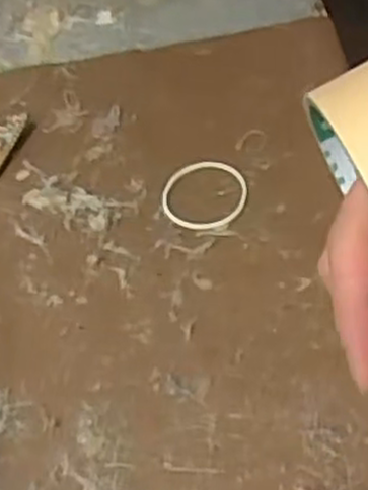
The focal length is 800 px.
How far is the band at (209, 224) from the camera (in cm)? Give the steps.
Edges: (160, 197), (249, 197)
Real span ≈ 4.2 cm
Span in pixels = 249 - 160 = 89 px
Depth = focal length × real span / span in pixels = 800 × 4.2 / 89 = 37.8 cm
